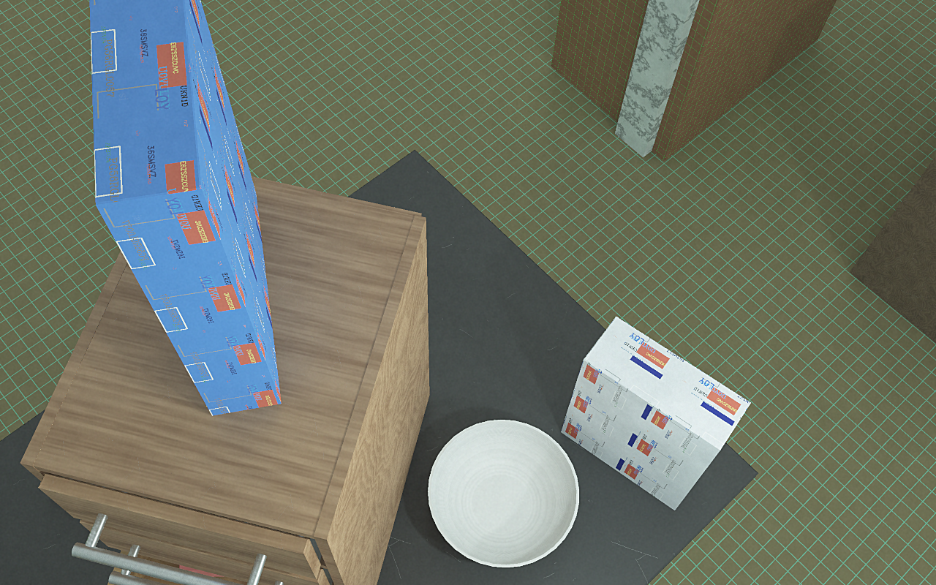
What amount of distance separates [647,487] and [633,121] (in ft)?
4.51

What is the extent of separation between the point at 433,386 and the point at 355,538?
36.9 cm

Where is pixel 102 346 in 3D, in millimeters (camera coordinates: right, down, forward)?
(-289, 42, 785)

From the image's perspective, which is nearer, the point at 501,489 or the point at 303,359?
the point at 303,359

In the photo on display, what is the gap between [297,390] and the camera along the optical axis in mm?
772

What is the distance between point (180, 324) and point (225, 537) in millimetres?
196

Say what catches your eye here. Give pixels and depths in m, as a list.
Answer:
- bowl (503, 493): 1.141 m

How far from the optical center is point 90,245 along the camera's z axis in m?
2.26

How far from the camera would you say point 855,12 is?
2.66 metres

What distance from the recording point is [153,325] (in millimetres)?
795

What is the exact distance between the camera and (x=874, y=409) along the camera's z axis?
2119mm

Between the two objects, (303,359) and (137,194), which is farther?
(303,359)

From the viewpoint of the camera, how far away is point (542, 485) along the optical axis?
1.14 m

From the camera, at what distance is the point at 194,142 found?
1.707 feet

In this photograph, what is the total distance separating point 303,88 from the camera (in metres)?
2.49

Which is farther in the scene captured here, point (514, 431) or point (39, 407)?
point (39, 407)

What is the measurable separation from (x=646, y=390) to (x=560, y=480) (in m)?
0.20

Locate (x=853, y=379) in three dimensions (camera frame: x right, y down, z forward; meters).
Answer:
(0.833, 0.188, 2.151)
